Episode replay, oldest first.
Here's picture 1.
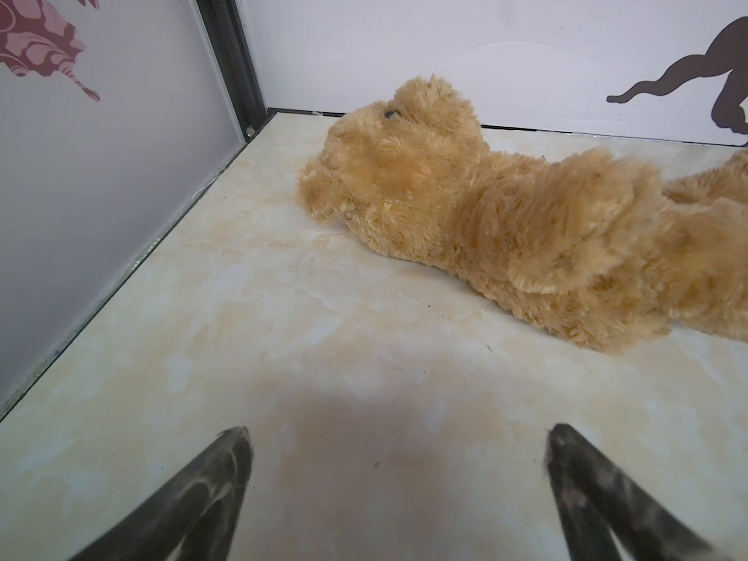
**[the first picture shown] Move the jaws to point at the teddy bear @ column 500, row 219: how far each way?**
5.5 cm to the right, 3.8 cm up

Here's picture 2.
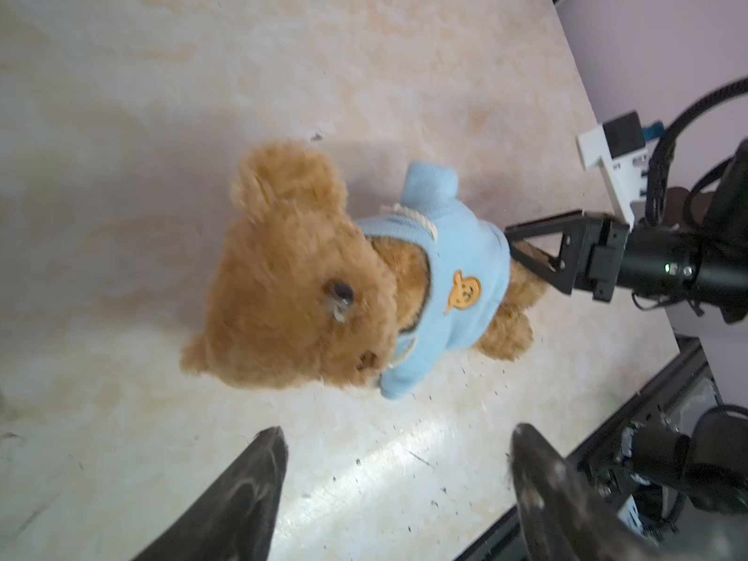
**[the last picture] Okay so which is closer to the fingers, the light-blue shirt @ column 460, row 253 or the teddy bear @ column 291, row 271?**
the teddy bear

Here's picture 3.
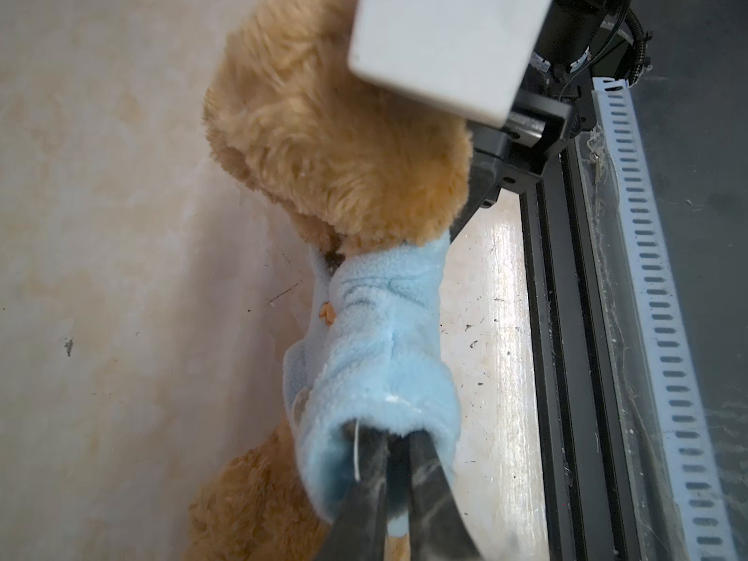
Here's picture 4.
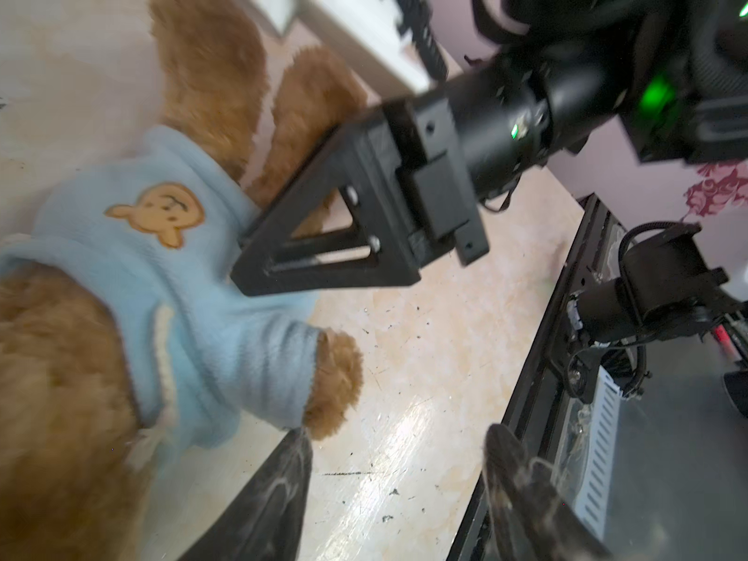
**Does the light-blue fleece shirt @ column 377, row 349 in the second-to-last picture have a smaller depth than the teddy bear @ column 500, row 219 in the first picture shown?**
yep

